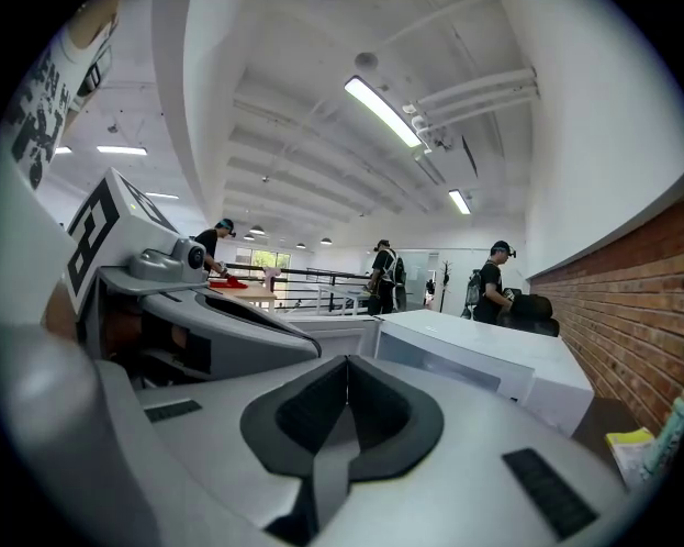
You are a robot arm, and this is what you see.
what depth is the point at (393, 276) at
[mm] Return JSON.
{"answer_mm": 2418}
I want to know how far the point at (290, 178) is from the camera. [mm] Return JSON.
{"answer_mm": 3776}
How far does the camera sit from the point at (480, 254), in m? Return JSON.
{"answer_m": 3.461}
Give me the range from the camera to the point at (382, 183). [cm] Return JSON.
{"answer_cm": 382.7}
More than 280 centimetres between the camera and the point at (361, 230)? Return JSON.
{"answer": true}
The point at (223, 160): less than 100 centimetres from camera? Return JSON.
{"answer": false}
